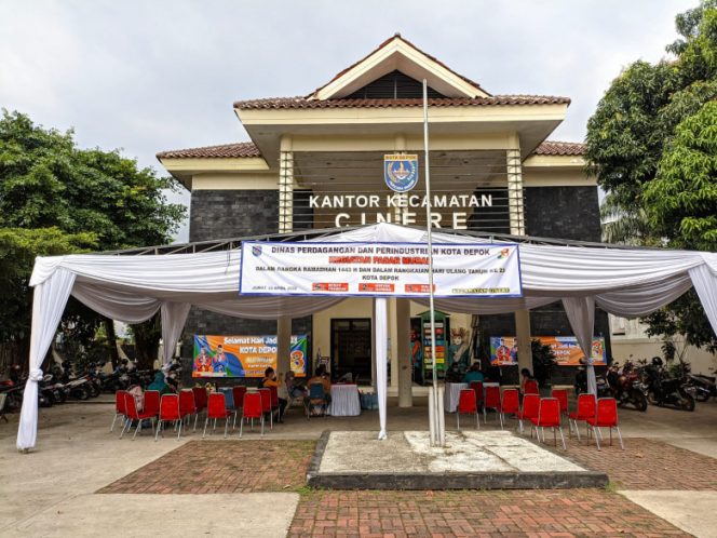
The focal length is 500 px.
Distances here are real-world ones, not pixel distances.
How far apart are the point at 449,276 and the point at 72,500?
231 inches

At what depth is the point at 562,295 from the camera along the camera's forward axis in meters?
9.48

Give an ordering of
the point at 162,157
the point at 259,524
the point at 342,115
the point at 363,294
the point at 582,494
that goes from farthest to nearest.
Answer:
the point at 162,157 → the point at 342,115 → the point at 363,294 → the point at 582,494 → the point at 259,524

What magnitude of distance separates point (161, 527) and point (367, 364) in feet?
43.1

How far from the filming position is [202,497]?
509 cm

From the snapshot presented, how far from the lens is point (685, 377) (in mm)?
12773

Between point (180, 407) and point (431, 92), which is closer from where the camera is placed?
point (180, 407)

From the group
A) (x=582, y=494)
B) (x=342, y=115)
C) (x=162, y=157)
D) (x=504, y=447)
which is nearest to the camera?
(x=582, y=494)

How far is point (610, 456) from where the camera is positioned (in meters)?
7.02

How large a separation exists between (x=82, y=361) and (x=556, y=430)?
18.0 metres

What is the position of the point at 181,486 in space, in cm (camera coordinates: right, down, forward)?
(-195, 241, 550)

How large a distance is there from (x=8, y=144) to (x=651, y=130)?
648 inches

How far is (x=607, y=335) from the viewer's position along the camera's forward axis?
15.2 meters

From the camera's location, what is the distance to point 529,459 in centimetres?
599

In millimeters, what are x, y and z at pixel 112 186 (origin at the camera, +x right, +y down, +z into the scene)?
(-8183, -2752, 16547)

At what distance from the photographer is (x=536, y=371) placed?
1393cm

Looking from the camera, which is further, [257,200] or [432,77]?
[257,200]

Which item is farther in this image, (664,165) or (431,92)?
(431,92)

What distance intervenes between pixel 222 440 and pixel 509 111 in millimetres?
9559

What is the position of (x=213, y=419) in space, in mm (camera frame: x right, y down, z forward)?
(-3120, 3236, 10672)

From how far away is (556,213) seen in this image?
1584 centimetres

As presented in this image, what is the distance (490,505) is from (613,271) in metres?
5.21

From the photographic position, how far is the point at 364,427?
9.61m
